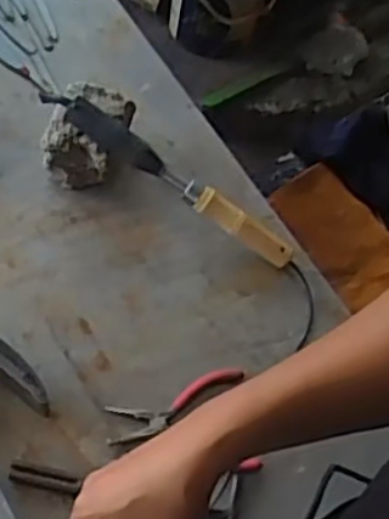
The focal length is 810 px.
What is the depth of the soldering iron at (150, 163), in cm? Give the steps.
Edges: (49, 93), (288, 265)
Real size across the view ~ 32.7 cm
Apparent size = sqrt((288 - 49)**2 + (265 - 93)**2) = 294 px
Depth = focal length * real size / apparent size = 810 * 32.7 / 294 = 90.1 cm
